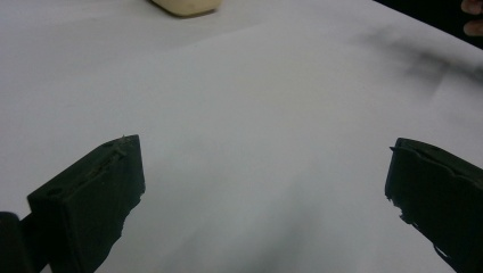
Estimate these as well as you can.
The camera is 130 mm above the table.
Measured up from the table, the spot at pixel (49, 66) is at 0 mm.
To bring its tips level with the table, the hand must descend 45 mm.
